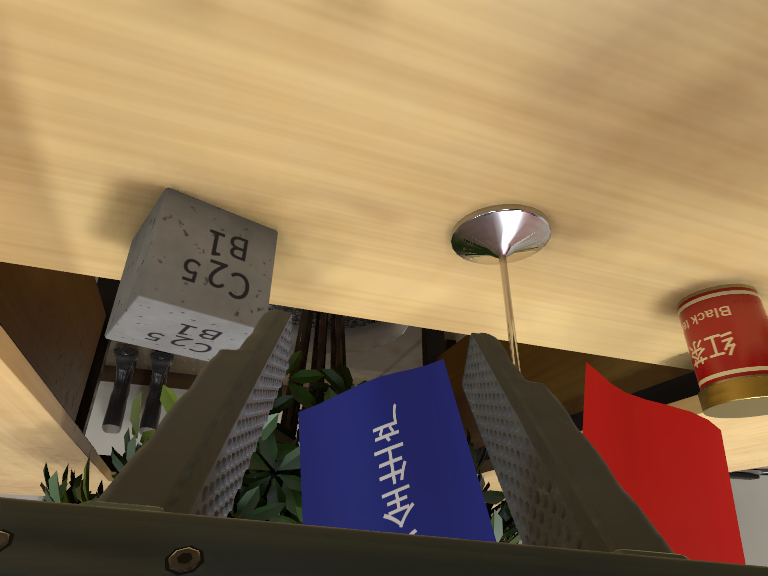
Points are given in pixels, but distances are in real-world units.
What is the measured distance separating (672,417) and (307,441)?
28.7 centimetres

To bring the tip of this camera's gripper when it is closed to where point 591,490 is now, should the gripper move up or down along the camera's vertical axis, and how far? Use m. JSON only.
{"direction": "down", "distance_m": 0.018}

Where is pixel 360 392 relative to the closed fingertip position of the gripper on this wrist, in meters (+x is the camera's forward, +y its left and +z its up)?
(0.156, 0.015, -0.050)

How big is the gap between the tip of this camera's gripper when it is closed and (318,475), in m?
0.176

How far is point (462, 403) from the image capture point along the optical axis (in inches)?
61.10

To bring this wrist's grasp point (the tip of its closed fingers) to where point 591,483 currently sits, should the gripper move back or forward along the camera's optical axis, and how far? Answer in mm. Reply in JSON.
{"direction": "back", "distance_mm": 96}

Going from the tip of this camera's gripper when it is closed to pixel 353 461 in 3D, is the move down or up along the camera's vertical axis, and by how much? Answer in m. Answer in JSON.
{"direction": "down", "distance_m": 0.093}

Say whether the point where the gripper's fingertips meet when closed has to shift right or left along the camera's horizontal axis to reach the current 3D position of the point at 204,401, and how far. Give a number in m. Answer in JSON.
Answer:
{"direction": "left", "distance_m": 0.042}

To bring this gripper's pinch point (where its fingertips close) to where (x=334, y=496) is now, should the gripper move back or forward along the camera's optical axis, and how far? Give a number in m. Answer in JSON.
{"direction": "forward", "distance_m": 0.130}

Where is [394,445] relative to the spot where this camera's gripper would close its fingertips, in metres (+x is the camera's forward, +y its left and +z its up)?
(0.144, -0.009, -0.084)

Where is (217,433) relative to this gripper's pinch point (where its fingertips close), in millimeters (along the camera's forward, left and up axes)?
(-94, 35, -7)

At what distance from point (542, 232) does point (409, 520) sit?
0.260 m

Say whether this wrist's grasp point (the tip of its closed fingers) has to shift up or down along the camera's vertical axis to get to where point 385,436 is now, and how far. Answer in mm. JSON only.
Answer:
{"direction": "down", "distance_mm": 78}

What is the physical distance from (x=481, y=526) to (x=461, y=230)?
0.235 m

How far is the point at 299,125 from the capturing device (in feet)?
1.137

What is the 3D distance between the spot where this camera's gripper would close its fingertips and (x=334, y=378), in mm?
776

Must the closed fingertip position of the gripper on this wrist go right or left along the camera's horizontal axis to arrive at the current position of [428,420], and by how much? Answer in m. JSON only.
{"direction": "right", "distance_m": 0.035}

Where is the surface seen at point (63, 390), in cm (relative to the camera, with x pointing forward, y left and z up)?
(118.2, 74.9, -24.0)

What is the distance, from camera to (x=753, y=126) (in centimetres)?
34.4

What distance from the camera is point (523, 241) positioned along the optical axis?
444 mm
